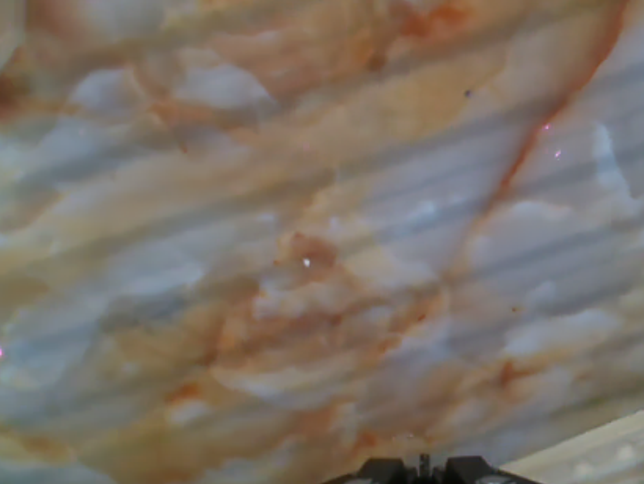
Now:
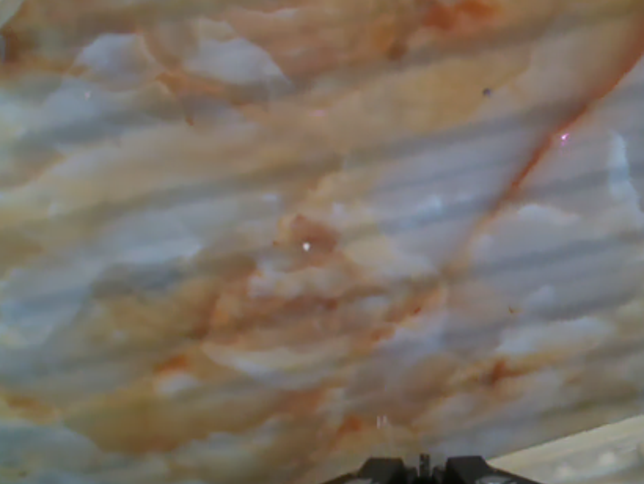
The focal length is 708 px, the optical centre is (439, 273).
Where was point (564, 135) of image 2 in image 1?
[547, 130]
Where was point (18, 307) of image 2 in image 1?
[27, 348]
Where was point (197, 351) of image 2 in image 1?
[207, 377]
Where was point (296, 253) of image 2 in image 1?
[297, 270]
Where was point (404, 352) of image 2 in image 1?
[412, 362]
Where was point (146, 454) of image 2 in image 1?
out of view
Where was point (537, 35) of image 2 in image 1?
[511, 34]
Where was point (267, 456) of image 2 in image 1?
[285, 479]
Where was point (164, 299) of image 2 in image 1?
[170, 328]
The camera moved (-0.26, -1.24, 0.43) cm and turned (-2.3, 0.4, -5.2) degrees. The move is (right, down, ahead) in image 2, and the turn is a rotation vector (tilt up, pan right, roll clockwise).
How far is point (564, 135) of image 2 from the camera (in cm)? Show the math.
In image 1: (547, 130)
Lens distortion: small
With the camera's turn undone = (547, 130) rotated by (2.3, -0.4, 5.2) degrees = (557, 111)
Parallax in y = 111 - 135 = -24 px
Pixels from centre = 111 - 273 = -162 px
Depth = (focal length * move down - pixels from centre * move ahead) / parallax = (708 * (-1.24) - (-162) * 0.43) / (-24) = (-877.92 - (-69.66)) / (-24) = -808.26 / (-24) = 33.7 cm
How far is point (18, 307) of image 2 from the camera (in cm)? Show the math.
In image 1: (27, 348)
Lens distortion: small
With the camera's turn undone = (27, 348) rotated by (2.3, -0.4, 5.2) degrees = (18, 282)
Parallax in y = 282 - 307 = -25 px
Pixels from centre = 282 - 273 = 9 px
Depth = (focal length * move down - pixels from centre * move ahead) / parallax = (708 * (-1.24) - 9 * 0.43) / (-25) = (-877.92 - 3.87) / (-25) = -881.79 / (-25) = 35.3 cm
